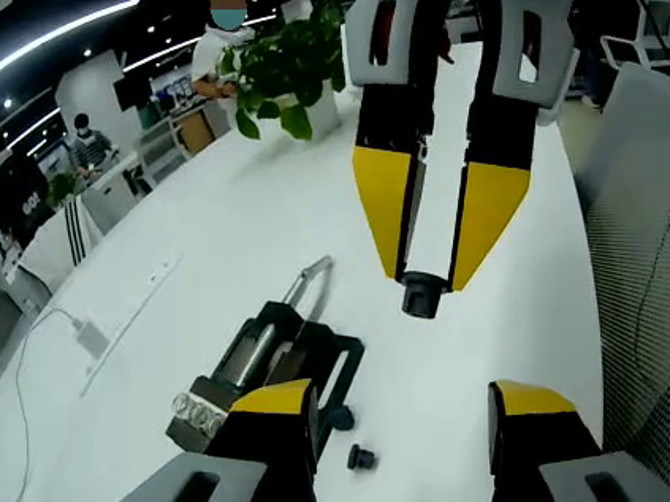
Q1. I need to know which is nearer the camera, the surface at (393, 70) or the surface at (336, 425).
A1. The surface at (393, 70)

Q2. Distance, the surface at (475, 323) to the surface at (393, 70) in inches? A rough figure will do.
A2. ~8 in

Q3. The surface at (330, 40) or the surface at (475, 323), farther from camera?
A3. The surface at (330, 40)

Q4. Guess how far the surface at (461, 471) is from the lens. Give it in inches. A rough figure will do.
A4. ~6 in

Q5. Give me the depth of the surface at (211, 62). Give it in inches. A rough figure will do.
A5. ~56 in

